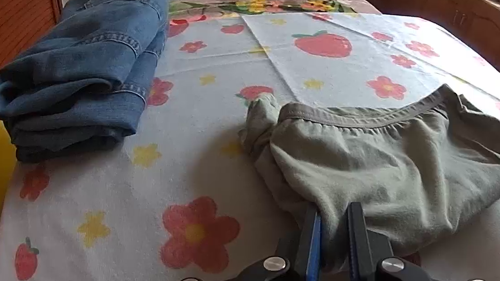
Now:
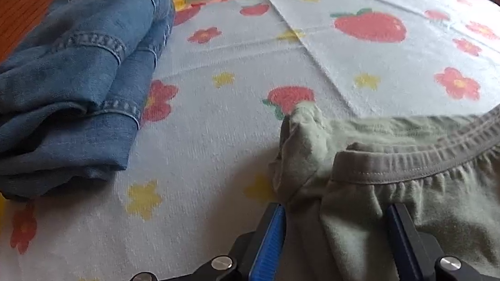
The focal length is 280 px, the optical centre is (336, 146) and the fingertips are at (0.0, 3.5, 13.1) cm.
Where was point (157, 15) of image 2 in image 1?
[161, 26]
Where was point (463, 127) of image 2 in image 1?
[381, 114]
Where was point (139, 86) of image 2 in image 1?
[146, 78]
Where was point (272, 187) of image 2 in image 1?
[240, 143]
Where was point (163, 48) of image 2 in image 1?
[161, 53]
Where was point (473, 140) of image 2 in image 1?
[384, 118]
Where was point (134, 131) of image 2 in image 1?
[142, 108]
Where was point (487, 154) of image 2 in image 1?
[394, 125]
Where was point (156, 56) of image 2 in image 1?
[157, 58]
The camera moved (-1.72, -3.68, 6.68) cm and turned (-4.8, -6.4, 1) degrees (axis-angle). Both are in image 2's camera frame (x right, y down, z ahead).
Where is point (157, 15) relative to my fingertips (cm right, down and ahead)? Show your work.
In image 1: (161, 26)
Lens distortion: too large to triangulate
Depth by eye ≈ 18.1 cm
Right of the camera ≈ -15.1 cm
Down from the camera ≈ -11.1 cm
Offset = (right, down, depth) - fingertips = (-15.1, -11.1, 18.1) - (0.0, 3.5, 13.1) = (-15.1, -14.6, 5.0) cm
Between the fingers? no
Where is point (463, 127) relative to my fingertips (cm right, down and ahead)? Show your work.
In image 1: (381, 114)
Lens distortion: too large to triangulate
Depth by eye ≈ 15.9 cm
Right of the camera ≈ 7.8 cm
Down from the camera ≈ -1.2 cm
Offset = (right, down, depth) - fingertips = (7.8, -1.2, 15.9) - (0.0, 3.5, 13.1) = (7.8, -4.7, 2.8) cm
Between the fingers? no
